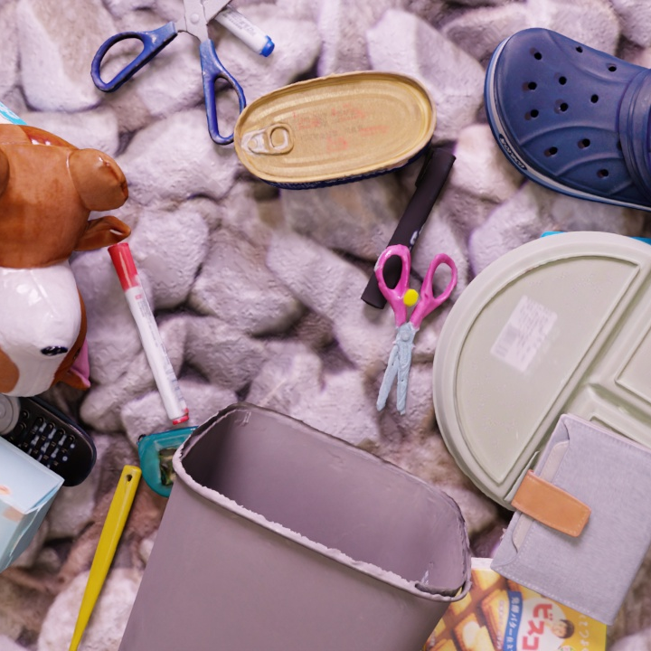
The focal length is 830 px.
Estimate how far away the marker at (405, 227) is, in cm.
63.8
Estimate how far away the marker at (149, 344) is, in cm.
63.9
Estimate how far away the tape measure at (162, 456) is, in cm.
63.8
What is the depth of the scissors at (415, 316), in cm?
64.1
